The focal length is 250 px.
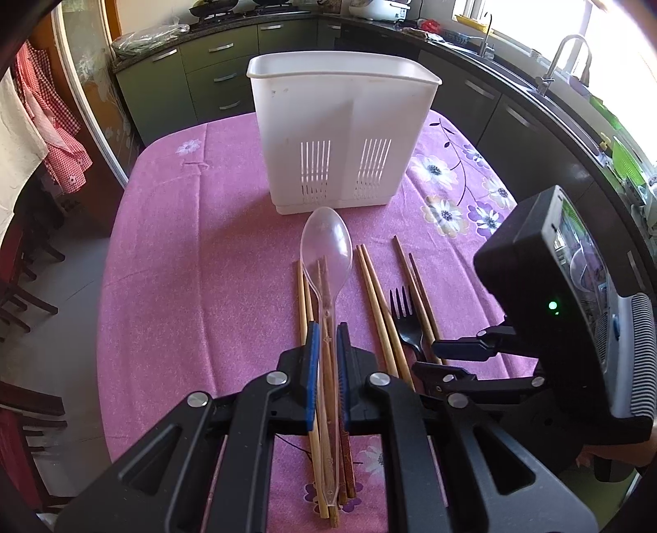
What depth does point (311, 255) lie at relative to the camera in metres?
0.137

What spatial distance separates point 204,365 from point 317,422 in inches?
4.21

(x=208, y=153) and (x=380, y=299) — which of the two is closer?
(x=380, y=299)

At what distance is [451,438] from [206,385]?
7.78 inches

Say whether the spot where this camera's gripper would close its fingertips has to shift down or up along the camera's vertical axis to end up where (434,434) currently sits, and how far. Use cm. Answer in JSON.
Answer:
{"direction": "down", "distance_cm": 1.8}

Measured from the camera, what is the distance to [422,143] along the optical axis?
35.0cm

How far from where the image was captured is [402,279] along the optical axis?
239 millimetres

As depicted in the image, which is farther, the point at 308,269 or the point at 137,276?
the point at 137,276

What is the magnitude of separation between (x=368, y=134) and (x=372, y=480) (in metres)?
0.287

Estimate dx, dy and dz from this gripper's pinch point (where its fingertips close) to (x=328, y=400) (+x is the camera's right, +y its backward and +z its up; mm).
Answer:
(2, -53, -71)

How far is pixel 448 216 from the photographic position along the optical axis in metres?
0.280

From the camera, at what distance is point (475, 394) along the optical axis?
0.105m

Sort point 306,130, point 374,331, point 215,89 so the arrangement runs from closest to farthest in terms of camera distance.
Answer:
point 306,130 → point 374,331 → point 215,89

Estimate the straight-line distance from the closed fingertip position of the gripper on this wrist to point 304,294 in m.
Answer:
0.095

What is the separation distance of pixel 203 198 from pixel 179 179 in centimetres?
6.6

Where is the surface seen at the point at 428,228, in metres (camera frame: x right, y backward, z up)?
(0.116, -0.269, 0.045)

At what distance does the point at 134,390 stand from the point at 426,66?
1221mm

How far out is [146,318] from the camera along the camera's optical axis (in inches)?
8.01

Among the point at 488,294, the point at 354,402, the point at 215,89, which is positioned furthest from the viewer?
the point at 215,89

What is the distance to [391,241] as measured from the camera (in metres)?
0.258

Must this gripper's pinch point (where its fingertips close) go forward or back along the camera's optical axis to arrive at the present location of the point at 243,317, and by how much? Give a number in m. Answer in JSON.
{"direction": "forward", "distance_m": 0.083}

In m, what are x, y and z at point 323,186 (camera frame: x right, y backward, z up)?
(-0.002, -0.232, 0.078)

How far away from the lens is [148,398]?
16.8 centimetres

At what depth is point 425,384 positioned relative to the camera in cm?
18.5

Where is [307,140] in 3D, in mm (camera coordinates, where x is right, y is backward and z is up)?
(-15, -180, 100)

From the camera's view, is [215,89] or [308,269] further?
[215,89]
